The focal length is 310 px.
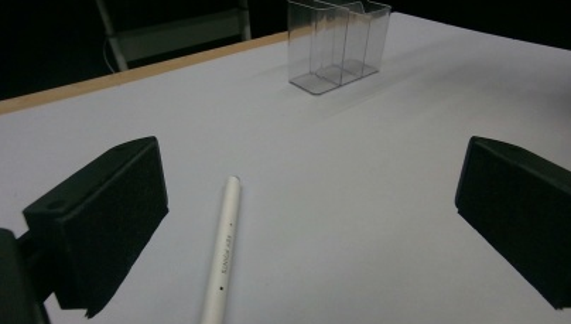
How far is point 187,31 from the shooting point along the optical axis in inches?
70.76

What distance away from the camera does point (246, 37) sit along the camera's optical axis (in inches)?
76.15

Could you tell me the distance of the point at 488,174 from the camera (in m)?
0.078

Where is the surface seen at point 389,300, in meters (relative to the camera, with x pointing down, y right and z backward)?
(0.084, 0.063, -0.186)

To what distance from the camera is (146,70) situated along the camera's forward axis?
50.2 cm

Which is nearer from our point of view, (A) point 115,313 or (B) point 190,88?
(A) point 115,313

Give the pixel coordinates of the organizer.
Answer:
[337, 40]

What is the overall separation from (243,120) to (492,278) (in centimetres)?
26.9

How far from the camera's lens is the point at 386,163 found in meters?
0.287

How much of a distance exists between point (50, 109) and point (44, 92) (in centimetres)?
11.0

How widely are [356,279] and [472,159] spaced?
0.138 meters

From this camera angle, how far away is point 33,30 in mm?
1488

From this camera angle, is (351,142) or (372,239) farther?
(351,142)

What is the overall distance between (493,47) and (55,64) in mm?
1912

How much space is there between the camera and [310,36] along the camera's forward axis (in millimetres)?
362

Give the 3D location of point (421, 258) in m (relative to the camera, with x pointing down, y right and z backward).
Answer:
(0.065, 0.093, -0.207)

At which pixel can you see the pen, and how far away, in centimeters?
(224, 253), 20.3 centimeters

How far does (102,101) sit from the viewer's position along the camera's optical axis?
399 mm

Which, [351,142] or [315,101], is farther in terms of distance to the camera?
[315,101]
